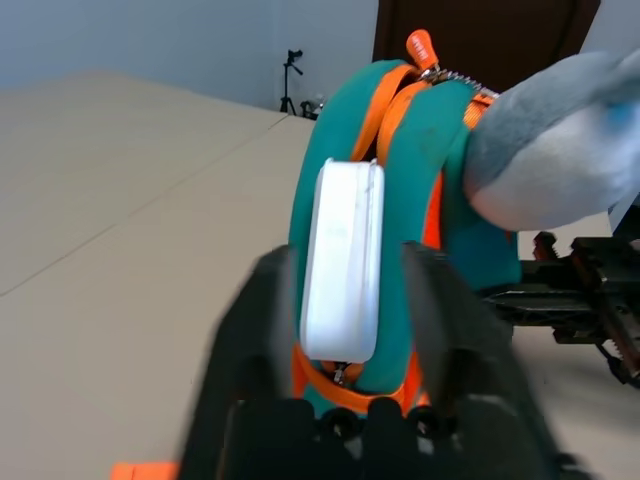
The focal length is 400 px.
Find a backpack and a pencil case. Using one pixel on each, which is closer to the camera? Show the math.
Backpack: at (440, 199), depth ≈ 19.8 cm
Pencil case: at (343, 261), depth ≈ 14.8 cm
Comparison: 14.8 < 19.8
Answer: pencil case
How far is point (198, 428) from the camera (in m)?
0.063
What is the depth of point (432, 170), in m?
0.181
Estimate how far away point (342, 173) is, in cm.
17.6
